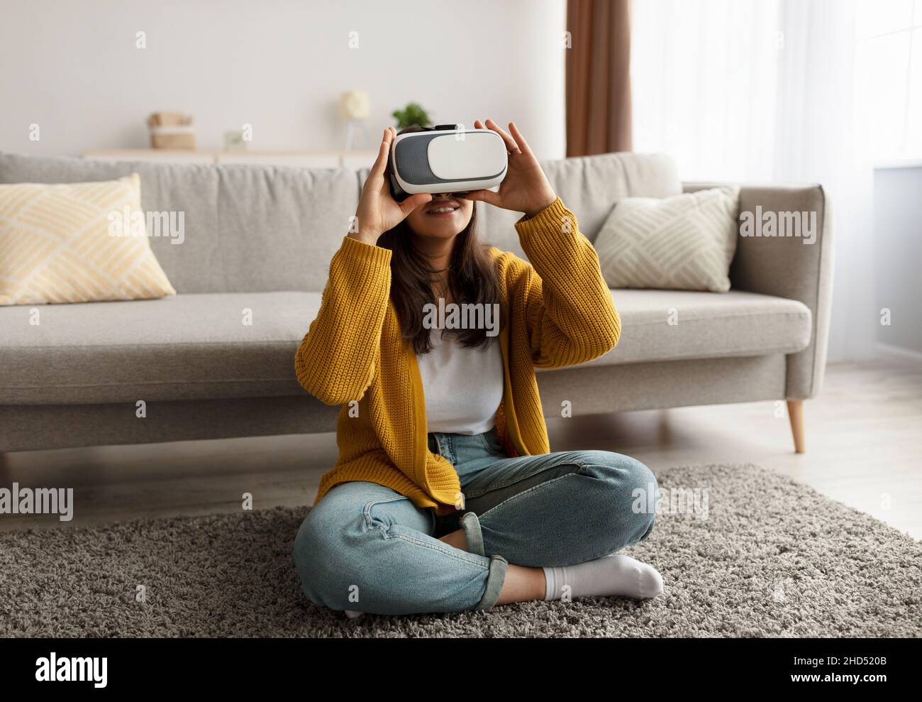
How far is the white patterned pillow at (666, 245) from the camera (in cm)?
226.4
